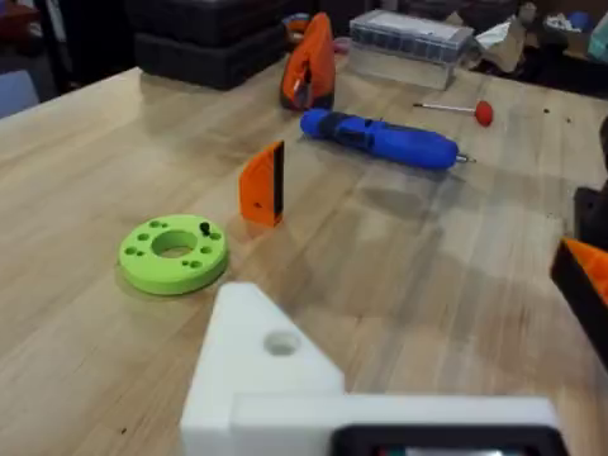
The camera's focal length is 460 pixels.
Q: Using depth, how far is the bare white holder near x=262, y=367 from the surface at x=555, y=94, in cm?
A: 90.0 centimetres
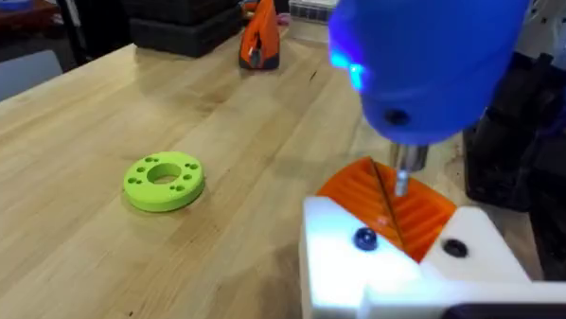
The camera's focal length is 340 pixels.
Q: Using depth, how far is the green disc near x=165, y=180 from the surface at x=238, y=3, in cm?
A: 59.0 centimetres
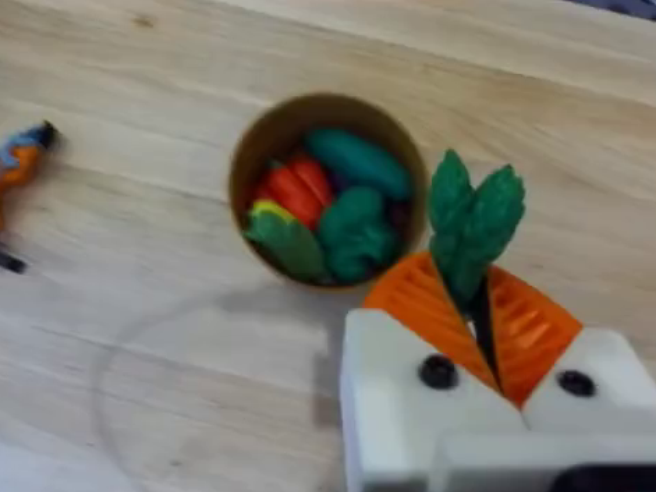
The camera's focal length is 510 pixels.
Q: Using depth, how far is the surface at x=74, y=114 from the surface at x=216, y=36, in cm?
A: 14.5 centimetres
